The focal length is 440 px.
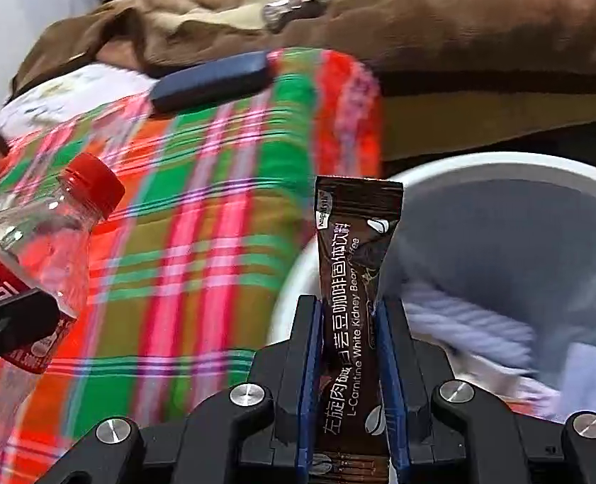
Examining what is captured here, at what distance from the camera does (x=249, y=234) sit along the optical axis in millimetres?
282

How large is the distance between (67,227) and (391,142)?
588mm

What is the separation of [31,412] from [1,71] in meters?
1.801

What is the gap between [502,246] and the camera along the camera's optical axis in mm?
281

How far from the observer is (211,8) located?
0.894 m

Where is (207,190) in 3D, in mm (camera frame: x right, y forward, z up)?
(-69, 325, 38)

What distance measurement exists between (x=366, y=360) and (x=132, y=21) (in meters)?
0.973

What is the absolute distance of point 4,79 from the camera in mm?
1444

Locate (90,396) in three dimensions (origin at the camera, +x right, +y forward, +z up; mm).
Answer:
(-128, 234, -96)

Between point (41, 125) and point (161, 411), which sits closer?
point (161, 411)

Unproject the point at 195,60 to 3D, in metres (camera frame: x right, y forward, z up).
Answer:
(-0.171, 0.651, 0.289)

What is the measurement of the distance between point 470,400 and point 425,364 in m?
0.016

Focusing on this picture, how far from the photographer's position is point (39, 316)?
13.5 centimetres

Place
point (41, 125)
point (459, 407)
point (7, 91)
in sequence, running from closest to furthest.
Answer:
point (459, 407), point (41, 125), point (7, 91)

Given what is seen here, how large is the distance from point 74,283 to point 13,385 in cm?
18.1

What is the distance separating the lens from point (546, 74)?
21.72 inches

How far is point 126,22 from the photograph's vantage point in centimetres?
84.7

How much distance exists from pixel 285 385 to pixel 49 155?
1.736 feet

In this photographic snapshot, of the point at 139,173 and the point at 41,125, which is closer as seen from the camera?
the point at 139,173

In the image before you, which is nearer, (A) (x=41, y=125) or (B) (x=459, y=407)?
(B) (x=459, y=407)

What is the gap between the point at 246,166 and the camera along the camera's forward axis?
1.081 feet

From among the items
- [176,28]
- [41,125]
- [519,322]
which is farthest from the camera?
[176,28]

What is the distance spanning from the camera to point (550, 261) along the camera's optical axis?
26.3 centimetres
